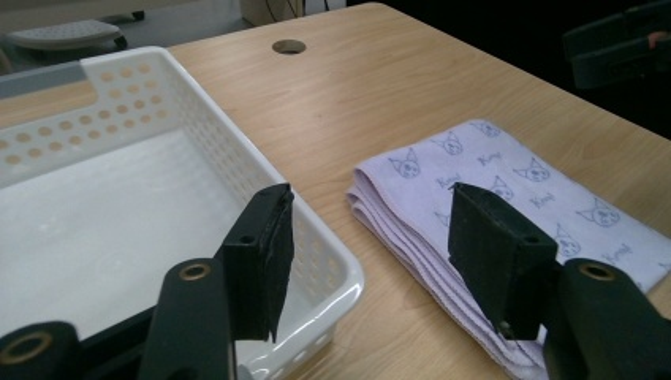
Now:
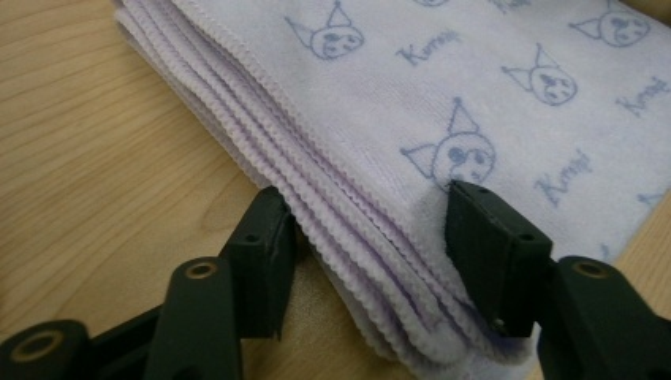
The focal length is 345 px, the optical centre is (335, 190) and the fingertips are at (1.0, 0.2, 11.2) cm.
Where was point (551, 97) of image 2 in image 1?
[565, 252]
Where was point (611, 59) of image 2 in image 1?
[600, 232]
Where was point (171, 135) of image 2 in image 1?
[381, 262]
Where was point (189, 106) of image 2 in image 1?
[388, 248]
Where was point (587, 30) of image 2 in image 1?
[586, 216]
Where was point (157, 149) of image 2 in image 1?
[376, 269]
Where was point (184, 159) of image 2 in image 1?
[388, 274]
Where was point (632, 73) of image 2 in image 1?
[611, 241]
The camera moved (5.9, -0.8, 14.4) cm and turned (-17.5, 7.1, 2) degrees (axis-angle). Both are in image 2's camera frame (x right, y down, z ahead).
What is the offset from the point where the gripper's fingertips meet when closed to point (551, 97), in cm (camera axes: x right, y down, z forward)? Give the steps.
Match in image 1: (565, 252)
Lens distortion: small
Corrected for the turn = (565, 252) rotated by (17.5, -7.1, -2) degrees = (507, 138)
Parallax in x = 507 - 551 = -44 px
Pixels from centre = 507 - 335 = 172 px
Depth = (focal length * move right - pixels from centre * move ahead) / parallax = (345 * 5.9 - 172 * 14.4) / (-44) = (2035.5 - 2476.8) / (-44) = -441.3 / (-44) = 10.0 cm
Right of the camera = (x - centre x) * depth / focal length = (551 - 335) * 10.0 / 345 = 6.3 cm
Down from the camera = (y - centre y) * depth / focal length = (97 - 190) * 10.0 / 345 = -2.7 cm
Offset = (right, down, depth) - fingertips = (6.3, -2.7, 10.0) - (1.0, 0.2, 11.2) = (5.3, -2.9, -1.2) cm
Between the fingers? no
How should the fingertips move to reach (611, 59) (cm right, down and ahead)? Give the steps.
Match in image 1: (600, 232)
Lens distortion: small
Corrected for the turn = (600, 232) rotated by (17.5, -7.1, -2) degrees = (540, 118)
Parallax in x = 540 - 611 = -71 px
Pixels from centre = 540 - 335 = 205 px
Depth = (focal length * move right - pixels from centre * move ahead) / parallax = (345 * 5.9 - 205 * 14.4) / (-71) = (2035.5 - 2952) / (-71) = -916.5 / (-71) = 12.9 cm
Right of the camera ≈ 10.5 cm
Down from the camera ≈ -4.9 cm
Offset = (right, down, depth) - fingertips = (10.5, -4.9, 12.9) - (1.0, 0.2, 11.2) = (9.5, -5.1, 1.7) cm
Between the fingers? no
